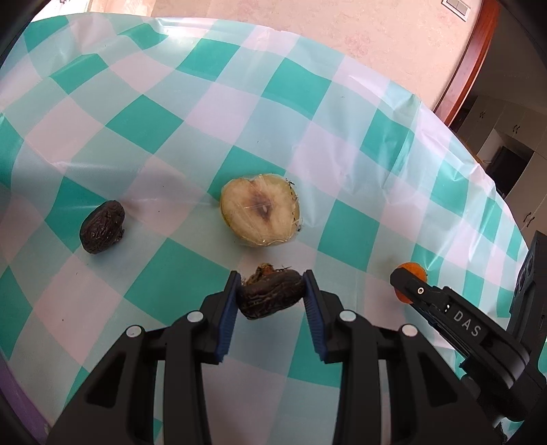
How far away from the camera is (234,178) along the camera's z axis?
0.189 m

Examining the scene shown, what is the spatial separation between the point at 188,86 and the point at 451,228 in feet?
1.156

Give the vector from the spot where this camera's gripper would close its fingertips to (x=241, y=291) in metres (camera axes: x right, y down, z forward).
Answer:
(-0.016, -0.001, -0.025)

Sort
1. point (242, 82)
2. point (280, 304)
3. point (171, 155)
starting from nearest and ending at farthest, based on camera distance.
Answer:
point (280, 304) → point (171, 155) → point (242, 82)

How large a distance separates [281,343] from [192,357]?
0.082m

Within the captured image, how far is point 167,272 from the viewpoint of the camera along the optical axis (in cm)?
12.8

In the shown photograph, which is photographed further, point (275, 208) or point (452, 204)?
point (452, 204)

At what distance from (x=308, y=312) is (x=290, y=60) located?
233 millimetres

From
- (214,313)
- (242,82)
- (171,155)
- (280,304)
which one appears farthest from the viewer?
(242,82)

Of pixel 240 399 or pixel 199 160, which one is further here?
pixel 199 160

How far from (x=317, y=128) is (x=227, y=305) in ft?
0.585

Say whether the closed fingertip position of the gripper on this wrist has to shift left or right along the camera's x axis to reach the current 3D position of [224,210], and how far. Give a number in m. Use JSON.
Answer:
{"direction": "left", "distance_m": 0.036}

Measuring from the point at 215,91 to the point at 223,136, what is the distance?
0.054 meters

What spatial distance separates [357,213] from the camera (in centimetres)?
20.5

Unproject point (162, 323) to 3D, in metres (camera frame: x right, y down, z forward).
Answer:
(-0.067, 0.059, 0.105)

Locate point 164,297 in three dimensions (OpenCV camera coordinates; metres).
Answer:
(-0.069, 0.046, 0.116)

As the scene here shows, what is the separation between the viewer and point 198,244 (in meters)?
0.152

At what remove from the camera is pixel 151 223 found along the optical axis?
0.480 ft

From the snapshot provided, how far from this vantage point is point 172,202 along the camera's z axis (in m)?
0.161

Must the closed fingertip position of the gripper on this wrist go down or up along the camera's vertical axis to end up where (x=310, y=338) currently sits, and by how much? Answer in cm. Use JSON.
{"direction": "down", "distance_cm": 4.4}

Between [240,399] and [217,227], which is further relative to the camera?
[217,227]

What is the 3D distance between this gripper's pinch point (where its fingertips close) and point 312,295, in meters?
0.040

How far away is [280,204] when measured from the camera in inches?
6.53

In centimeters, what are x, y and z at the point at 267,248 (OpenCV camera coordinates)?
(-0.4, 1.9, 17.2)

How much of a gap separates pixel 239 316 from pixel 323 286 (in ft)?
0.246

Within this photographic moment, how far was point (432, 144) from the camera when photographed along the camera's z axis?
18.5 centimetres

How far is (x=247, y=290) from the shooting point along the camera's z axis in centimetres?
10.4
